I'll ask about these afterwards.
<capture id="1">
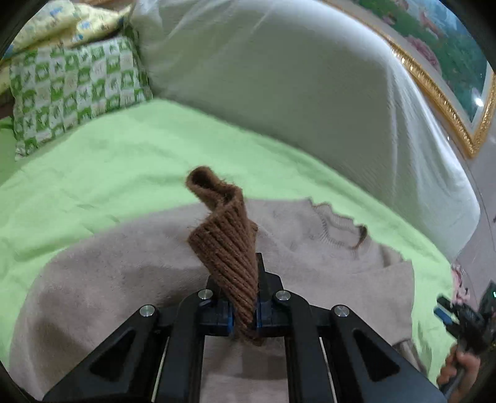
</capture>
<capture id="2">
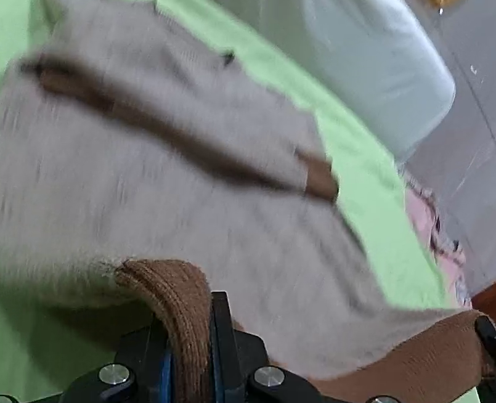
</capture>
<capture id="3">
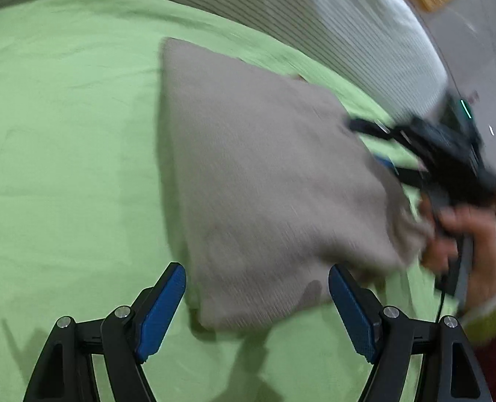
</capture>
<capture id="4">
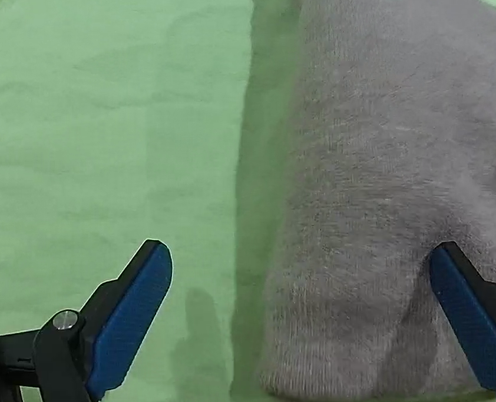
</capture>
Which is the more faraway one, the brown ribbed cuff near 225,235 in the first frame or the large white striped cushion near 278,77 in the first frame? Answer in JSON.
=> {"result": "large white striped cushion"}
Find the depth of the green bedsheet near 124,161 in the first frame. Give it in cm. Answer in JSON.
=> {"result_cm": 22.5}
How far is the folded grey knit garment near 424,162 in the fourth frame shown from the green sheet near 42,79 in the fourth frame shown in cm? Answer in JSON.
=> {"result_cm": 17.4}
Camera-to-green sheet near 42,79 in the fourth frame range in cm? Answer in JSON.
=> {"result_cm": 15.7}
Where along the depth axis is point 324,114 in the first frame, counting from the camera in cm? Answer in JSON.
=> {"result_cm": 29.2}
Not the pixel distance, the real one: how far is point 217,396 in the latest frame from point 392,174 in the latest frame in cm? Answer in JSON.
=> {"result_cm": 9.5}
